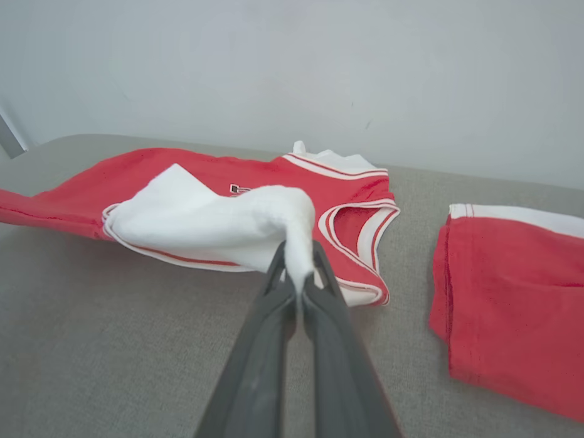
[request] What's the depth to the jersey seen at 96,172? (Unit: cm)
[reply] 41.4 cm
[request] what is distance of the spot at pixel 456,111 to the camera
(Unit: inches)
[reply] 19.4 in
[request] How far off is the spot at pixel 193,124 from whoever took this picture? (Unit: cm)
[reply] 70.2 cm
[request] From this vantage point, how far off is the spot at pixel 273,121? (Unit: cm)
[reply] 62.6 cm
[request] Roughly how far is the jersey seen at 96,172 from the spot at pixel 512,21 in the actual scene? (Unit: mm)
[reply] 604 mm
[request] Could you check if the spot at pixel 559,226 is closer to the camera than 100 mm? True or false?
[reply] false
